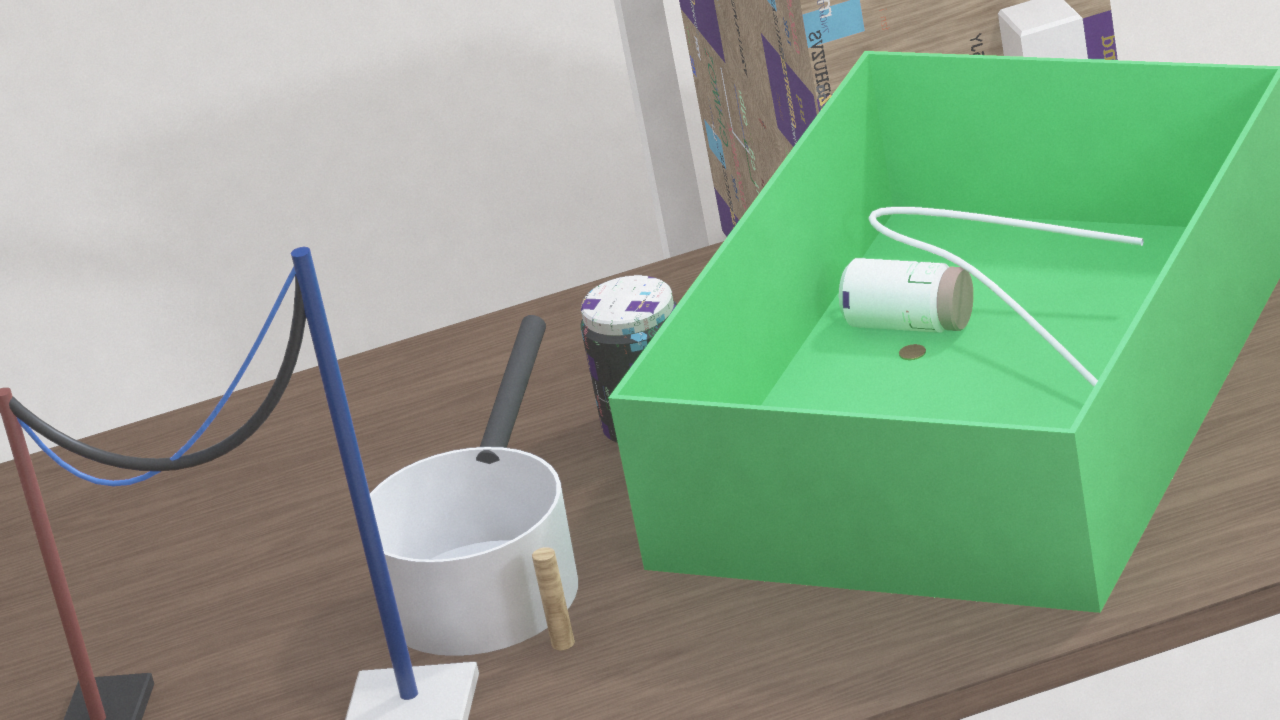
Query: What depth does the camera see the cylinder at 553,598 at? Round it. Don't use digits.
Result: Three hundred forty-four centimetres
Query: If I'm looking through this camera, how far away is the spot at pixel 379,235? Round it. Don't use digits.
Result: Five hundred sixty-nine centimetres
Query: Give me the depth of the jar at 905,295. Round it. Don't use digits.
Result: Three hundred seventy-six centimetres
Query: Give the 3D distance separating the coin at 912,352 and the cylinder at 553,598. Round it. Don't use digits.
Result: Forty-nine centimetres
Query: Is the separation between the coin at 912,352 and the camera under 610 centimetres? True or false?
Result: True
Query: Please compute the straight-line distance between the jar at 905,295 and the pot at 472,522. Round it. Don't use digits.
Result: Forty-five centimetres
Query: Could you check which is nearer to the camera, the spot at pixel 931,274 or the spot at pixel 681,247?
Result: The spot at pixel 931,274
